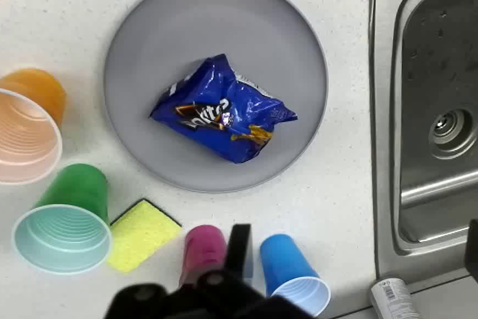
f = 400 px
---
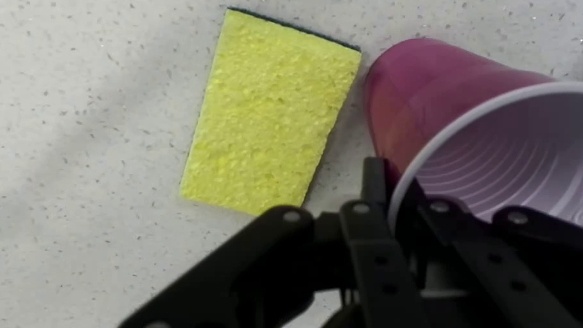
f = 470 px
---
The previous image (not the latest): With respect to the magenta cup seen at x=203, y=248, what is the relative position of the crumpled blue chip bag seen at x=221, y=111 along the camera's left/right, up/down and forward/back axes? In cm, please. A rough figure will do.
Right: 4 cm, then up: 16 cm, then back: 9 cm.
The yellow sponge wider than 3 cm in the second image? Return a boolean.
True
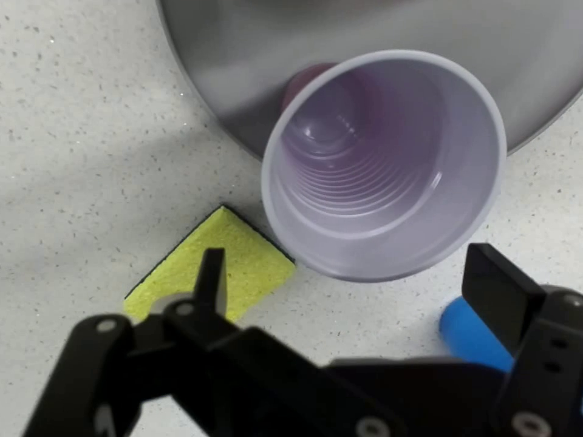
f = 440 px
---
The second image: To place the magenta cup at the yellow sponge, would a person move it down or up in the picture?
Up.
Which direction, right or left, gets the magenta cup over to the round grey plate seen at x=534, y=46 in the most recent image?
Right.
